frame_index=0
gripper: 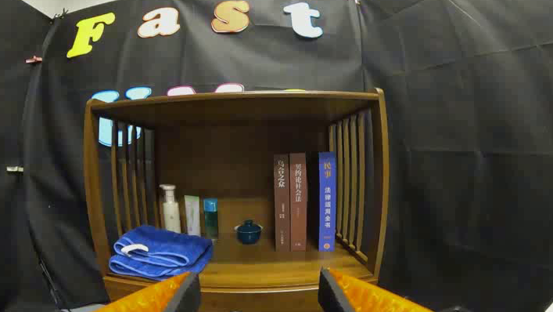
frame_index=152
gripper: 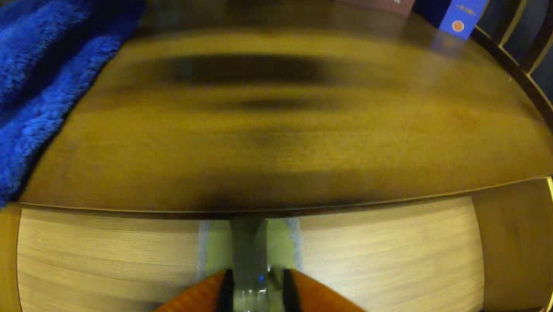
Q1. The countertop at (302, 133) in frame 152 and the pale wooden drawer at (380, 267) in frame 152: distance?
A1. They're about 0.15 m apart.

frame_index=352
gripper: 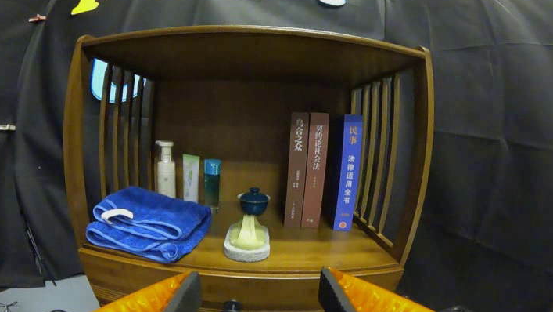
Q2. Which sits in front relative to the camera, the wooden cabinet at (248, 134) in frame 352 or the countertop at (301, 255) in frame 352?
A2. That would be the countertop.

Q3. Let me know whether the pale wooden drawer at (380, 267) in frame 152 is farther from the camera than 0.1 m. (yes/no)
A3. Yes

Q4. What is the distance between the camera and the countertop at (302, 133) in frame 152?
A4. Roughly 0.10 m from the viewpoint.

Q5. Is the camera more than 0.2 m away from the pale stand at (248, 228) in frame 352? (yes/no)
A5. Yes

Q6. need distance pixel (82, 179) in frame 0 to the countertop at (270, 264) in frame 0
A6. Close to 1.04 m.

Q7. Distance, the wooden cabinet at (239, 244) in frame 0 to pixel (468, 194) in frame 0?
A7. About 0.76 m apart.

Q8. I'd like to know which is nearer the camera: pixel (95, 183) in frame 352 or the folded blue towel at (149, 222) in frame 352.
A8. The folded blue towel at (149, 222) in frame 352 is the nearer one.

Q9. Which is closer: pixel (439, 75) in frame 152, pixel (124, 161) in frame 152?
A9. The nearer one is pixel (124, 161) in frame 152.

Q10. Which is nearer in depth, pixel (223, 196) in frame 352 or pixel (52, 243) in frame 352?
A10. It looks like pixel (223, 196) in frame 352 is nearer.

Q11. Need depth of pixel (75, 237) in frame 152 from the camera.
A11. Roughly 0.16 m from the viewpoint.

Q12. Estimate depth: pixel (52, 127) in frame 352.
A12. Maybe 0.85 m.

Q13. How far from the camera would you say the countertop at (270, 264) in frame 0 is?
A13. Roughly 0.50 m.

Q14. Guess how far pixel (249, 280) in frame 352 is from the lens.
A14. 0.32 m or so.

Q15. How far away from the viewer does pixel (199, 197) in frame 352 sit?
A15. Its depth is about 0.62 m.

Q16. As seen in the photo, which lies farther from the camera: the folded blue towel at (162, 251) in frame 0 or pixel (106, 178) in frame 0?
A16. My answer is pixel (106, 178) in frame 0.

